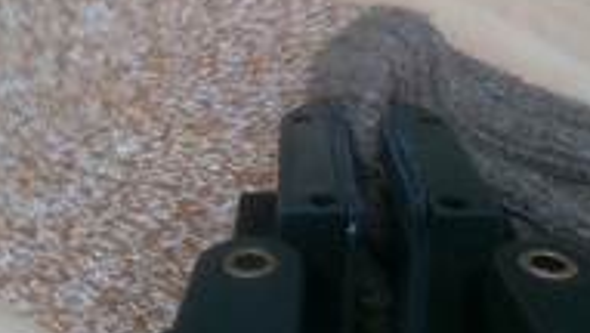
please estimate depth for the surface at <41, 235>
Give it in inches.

Roughly 4.4 in.

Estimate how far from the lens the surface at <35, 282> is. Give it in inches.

Roughly 4.2 in.

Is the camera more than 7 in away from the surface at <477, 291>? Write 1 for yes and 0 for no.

0

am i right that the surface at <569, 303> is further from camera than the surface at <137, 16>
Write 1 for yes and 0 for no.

0

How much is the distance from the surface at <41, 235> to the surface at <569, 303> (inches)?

Roughly 3.2 in.

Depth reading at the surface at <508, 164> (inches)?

Roughly 4.1 in.

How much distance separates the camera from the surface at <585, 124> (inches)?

Roughly 4.2 in.

